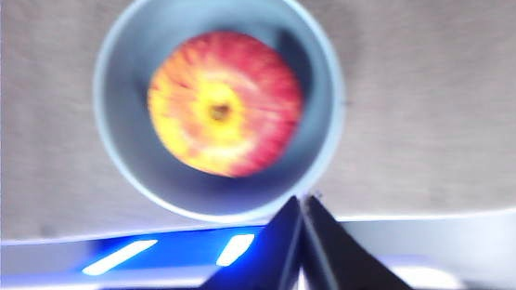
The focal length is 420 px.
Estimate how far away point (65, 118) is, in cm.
27.0
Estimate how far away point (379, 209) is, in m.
0.265
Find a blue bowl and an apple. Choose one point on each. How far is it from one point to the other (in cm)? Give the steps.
Blue bowl: at (188, 6), depth ≈ 22.8 cm
Apple: at (225, 98), depth ≈ 20.1 cm
Offset in the image plane ≈ 5.7 cm
Depth offset = 22.8 − 20.1 = 2.7 cm
Distance = √(offset in the image plane² + depth offset²) = √(5.7² + 2.7²) = 6.3 cm
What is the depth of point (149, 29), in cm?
22.6
